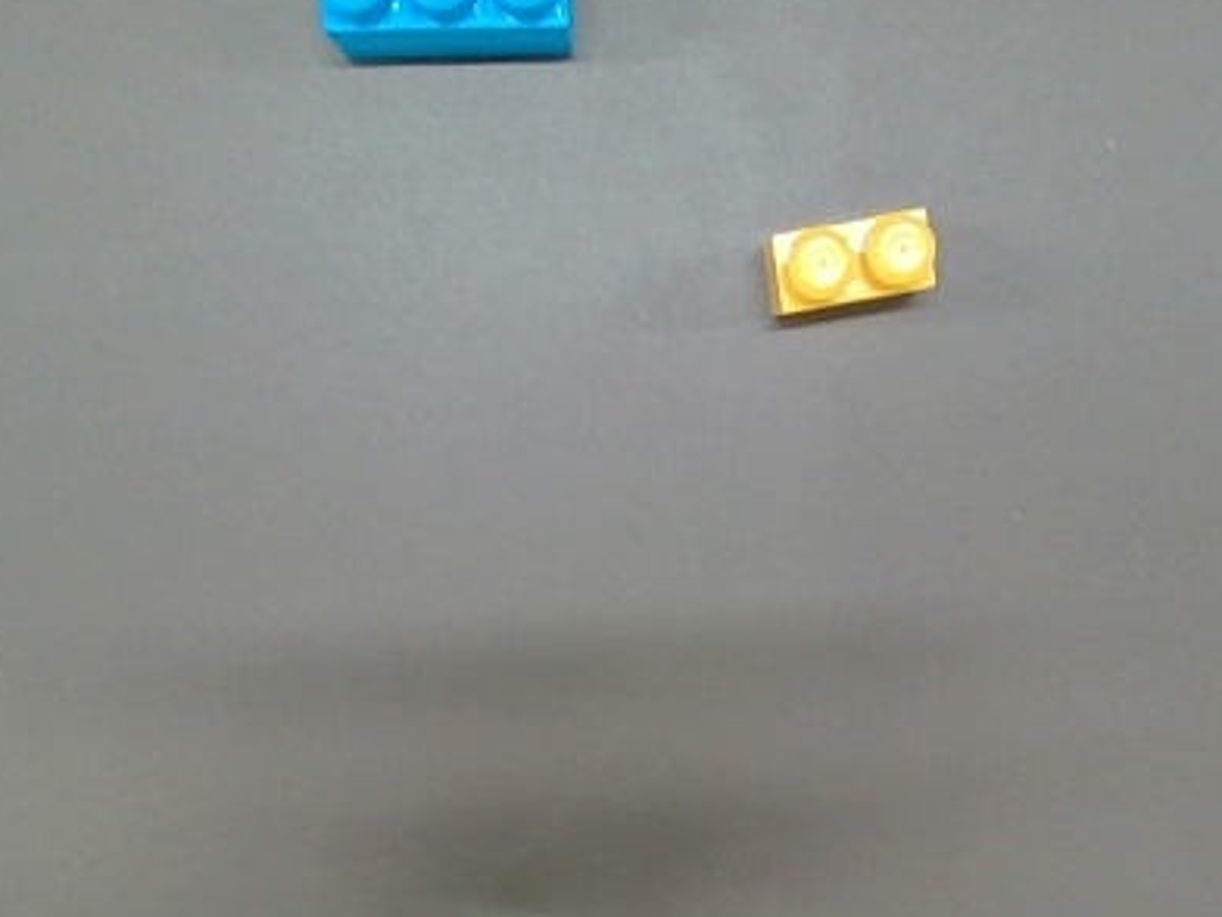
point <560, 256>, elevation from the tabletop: 0 centimetres
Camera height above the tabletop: 53 centimetres
